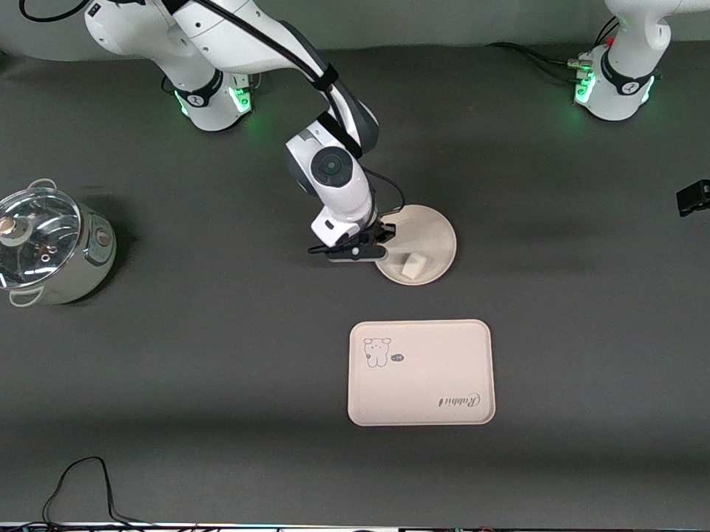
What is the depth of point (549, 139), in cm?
121.6
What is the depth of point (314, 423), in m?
1.002
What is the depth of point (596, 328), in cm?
103.9
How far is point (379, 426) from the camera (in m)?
0.986
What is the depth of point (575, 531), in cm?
91.6
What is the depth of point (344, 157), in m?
0.762
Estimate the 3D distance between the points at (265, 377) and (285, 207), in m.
0.407
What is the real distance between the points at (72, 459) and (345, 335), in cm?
61.4
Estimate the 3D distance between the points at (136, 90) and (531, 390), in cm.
128.5
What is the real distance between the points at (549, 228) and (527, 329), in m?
0.252
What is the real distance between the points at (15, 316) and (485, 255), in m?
1.097
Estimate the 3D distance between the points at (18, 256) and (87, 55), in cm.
64.0
